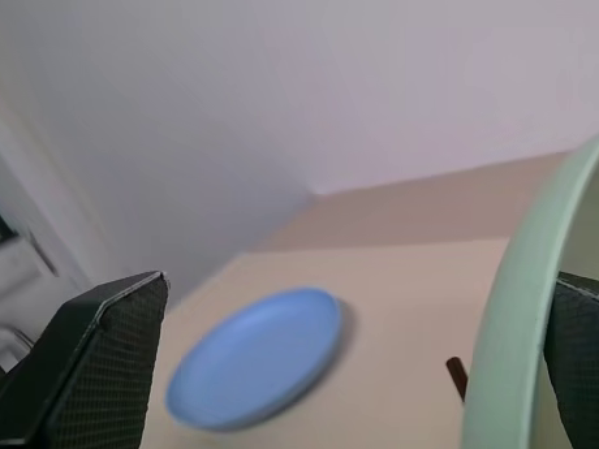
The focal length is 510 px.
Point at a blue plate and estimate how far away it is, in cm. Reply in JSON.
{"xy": [218, 379], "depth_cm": 51.6}
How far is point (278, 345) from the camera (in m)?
0.521
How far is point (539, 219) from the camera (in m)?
0.096
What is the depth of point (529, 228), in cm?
9.7
